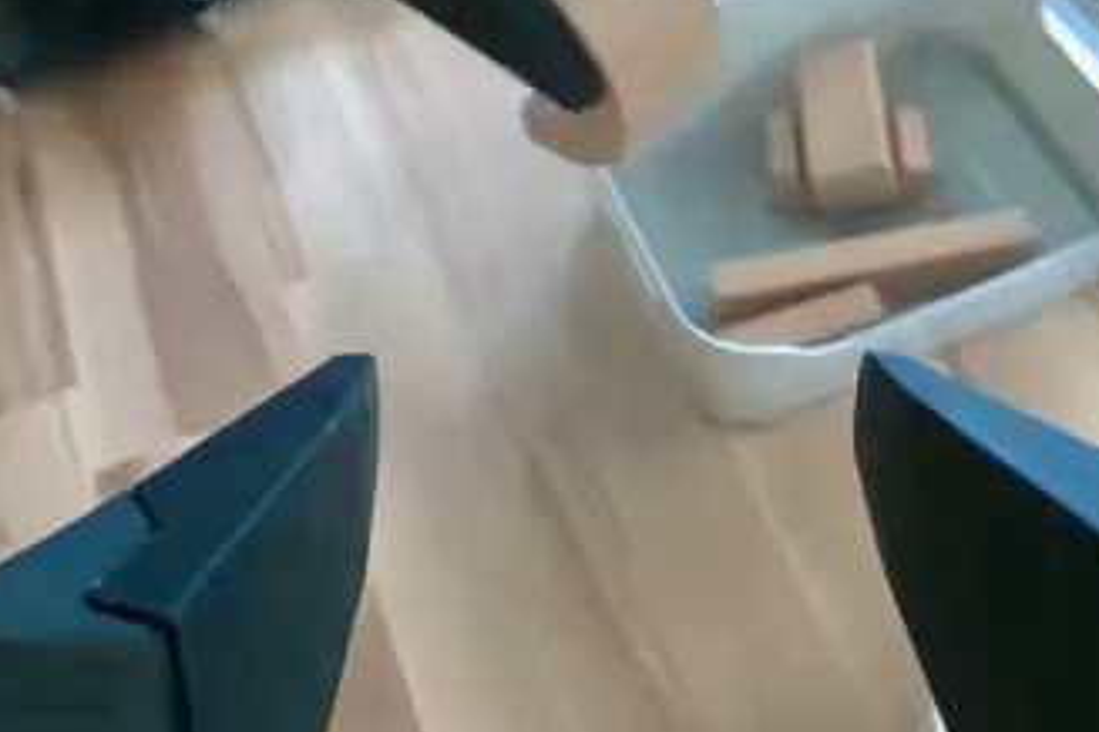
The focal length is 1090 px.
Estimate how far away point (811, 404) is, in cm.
40.1
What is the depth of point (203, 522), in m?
0.07
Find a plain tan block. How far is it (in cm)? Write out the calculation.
Location: (851, 162)
Opposite edges: (832, 48), (857, 210)
Size in the image = √((857 − 832)² + (210 − 48)²) = 164 px
Physical size ≈ 6.7 cm
Depth = focal length × physical size / size in the image = 1090 × 6.7 / 164 = 44.5 cm
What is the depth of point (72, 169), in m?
0.49
